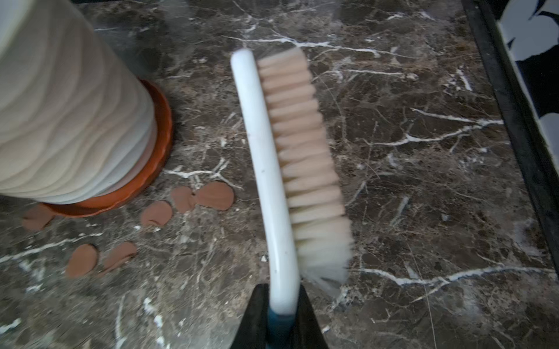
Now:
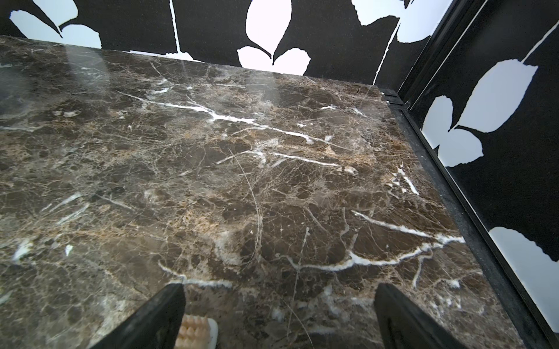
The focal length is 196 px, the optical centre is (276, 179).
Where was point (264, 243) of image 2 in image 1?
[348, 132]
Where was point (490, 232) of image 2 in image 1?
[540, 118]
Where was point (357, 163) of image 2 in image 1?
[419, 69]
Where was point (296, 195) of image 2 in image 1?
[367, 101]
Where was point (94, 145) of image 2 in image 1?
[227, 81]
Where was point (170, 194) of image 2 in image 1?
hidden
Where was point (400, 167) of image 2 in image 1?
[459, 67]
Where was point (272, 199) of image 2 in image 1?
[350, 105]
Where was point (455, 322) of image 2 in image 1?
[475, 170]
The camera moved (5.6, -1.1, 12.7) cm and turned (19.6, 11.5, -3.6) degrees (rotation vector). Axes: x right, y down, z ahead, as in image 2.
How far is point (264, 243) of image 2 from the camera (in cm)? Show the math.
In image 1: (348, 132)
Lens distortion: small
Without the rotation = (348, 132) rotated by (-19.6, -11.5, 3.6) degrees = (305, 204)
Shift in x = 305 - 264 = 41 px
Pixels from centre = 305 - 276 = 29 px
Depth = (focal length · move right - pixels from centre · move ahead) / shift = (196 · 5.6 - 29 · 12.7) / 41 = (1097.6 - 368.3) / 41 = 729.3 / 41 = 17.8 cm
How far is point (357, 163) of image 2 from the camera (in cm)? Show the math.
In image 1: (419, 69)
Lens distortion: small, but non-square pixels can throw off triangulation
Depth by eye ≈ 25.0 cm
